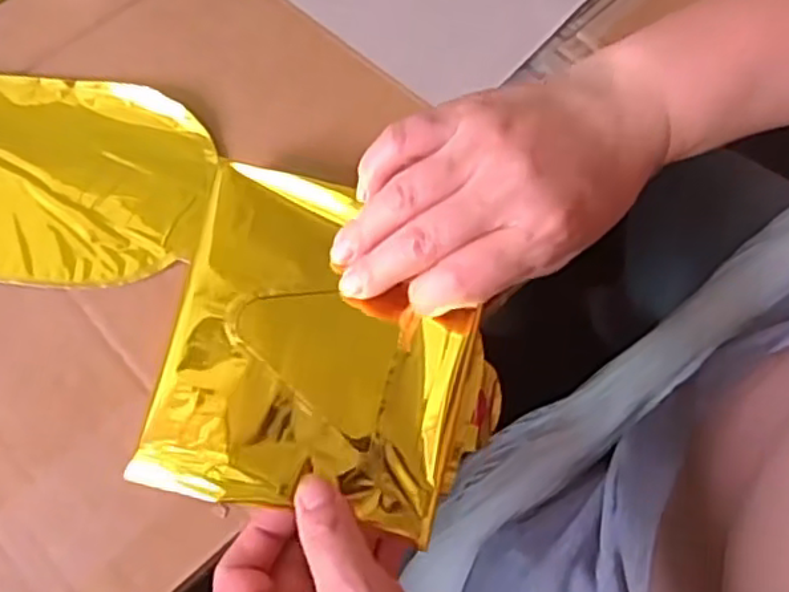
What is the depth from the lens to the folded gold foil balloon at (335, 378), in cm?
34.3
